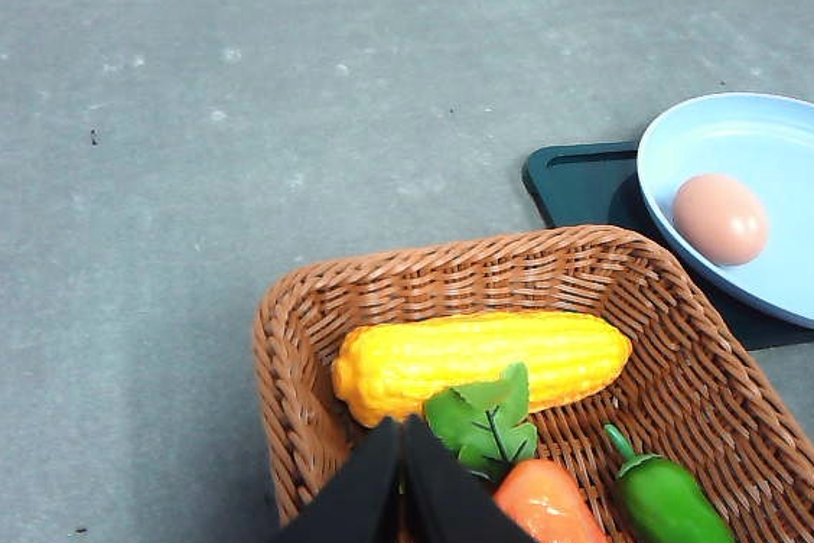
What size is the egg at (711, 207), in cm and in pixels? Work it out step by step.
True span: about 5.9 cm
Endpoints: (685, 181), (759, 255)
Span in pixels = sqrt((759 - 685)^2 + (255 - 181)^2) = 105 px
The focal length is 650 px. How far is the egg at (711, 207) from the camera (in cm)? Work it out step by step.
Depth = focal length * true span / span in pixels = 650 * 5.9 / 105 = 36.5 cm
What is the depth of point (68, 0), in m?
0.522
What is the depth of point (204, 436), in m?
0.299
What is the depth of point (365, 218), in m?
0.399
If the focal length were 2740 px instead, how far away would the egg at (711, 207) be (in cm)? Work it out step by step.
Depth = focal length * true span / span in pixels = 2740 * 5.9 / 105 = 154.0 cm
